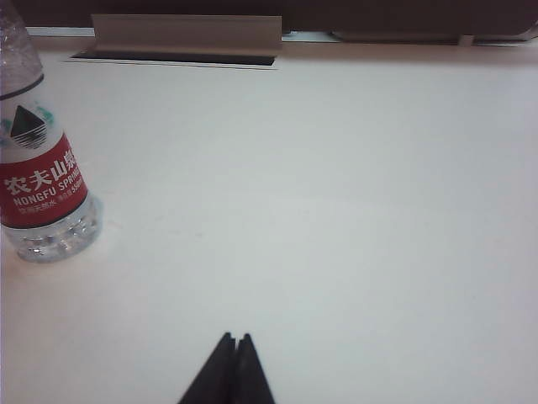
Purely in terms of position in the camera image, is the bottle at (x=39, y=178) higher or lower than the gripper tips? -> Higher
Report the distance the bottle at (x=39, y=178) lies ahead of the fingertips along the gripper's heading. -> 159 mm
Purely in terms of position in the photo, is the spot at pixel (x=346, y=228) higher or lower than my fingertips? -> Higher
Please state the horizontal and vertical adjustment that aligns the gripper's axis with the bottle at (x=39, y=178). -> Left 150 mm / down 38 mm
